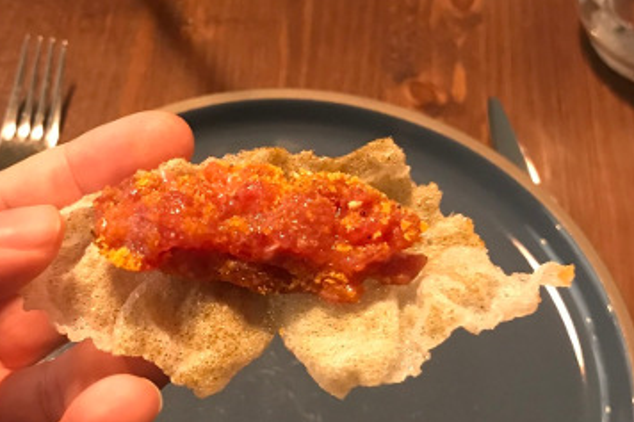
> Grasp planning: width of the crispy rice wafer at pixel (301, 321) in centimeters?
around 6.7 cm
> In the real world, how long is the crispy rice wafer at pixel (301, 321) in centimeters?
around 14.7 cm
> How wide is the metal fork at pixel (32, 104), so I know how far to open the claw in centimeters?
around 2.1 cm
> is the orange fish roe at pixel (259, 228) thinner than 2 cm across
no
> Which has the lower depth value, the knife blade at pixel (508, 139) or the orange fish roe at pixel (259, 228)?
the orange fish roe
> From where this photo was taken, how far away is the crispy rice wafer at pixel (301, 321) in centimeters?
around 33.0 cm
